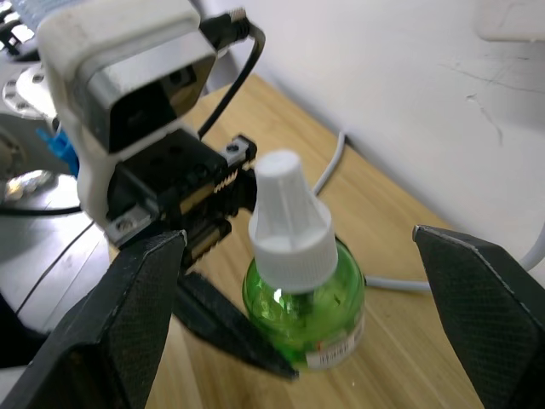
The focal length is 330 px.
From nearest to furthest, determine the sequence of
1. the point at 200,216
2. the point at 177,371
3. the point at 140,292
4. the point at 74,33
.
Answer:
the point at 140,292 < the point at 74,33 < the point at 200,216 < the point at 177,371

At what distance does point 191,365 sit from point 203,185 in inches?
5.82

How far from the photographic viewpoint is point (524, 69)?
165 mm

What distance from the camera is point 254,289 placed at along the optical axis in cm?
13.0

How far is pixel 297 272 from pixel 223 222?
6.7 centimetres

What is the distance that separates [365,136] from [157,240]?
0.994 ft

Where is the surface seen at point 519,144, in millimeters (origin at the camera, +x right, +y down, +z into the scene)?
(142, -35, 187)

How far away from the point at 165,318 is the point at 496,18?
18.7 cm

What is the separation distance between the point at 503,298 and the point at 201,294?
9.5 centimetres

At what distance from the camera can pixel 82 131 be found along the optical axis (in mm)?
120

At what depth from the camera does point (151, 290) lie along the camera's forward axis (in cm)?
7.6

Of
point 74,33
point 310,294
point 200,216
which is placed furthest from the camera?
point 200,216

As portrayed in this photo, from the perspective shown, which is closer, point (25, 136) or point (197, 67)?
point (197, 67)

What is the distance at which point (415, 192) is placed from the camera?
0.295 m

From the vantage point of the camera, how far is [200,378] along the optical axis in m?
0.221

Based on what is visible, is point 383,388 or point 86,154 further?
point 383,388

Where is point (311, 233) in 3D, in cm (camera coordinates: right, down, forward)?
(1.3, 0.9, 10.9)

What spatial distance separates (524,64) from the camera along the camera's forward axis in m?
0.163

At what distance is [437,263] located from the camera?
9.1 centimetres

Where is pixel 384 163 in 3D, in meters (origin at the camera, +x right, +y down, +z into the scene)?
(0.111, -0.040, 0.325)

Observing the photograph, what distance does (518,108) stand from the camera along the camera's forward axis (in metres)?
0.178

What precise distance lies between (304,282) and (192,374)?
0.154 meters
